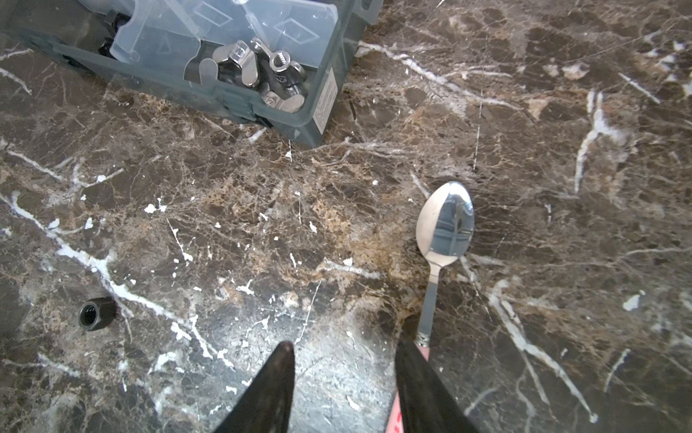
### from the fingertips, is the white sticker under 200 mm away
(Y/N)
Y

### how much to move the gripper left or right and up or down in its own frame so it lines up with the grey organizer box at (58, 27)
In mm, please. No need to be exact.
Left by 309 mm, up by 137 mm

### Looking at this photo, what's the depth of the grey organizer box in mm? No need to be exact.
About 265 mm

